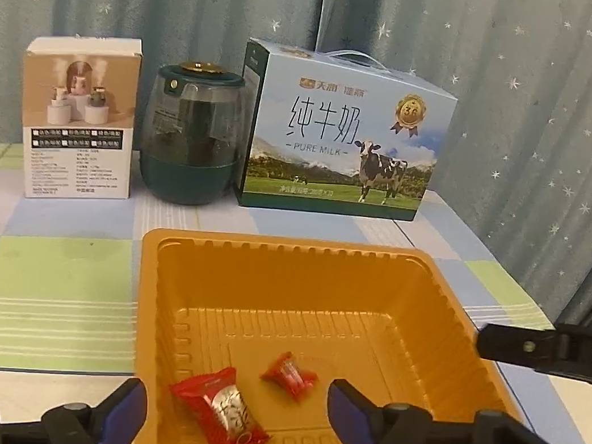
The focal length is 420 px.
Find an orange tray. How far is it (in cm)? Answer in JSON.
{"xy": [445, 292], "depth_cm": 35.3}
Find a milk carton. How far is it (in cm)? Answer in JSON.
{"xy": [344, 135], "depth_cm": 50.0}
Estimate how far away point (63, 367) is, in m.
0.304
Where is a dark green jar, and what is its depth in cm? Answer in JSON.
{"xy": [192, 135], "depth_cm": 44.9}
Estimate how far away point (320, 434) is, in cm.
29.9
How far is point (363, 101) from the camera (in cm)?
47.3
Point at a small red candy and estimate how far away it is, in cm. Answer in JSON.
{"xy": [288, 375], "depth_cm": 31.4}
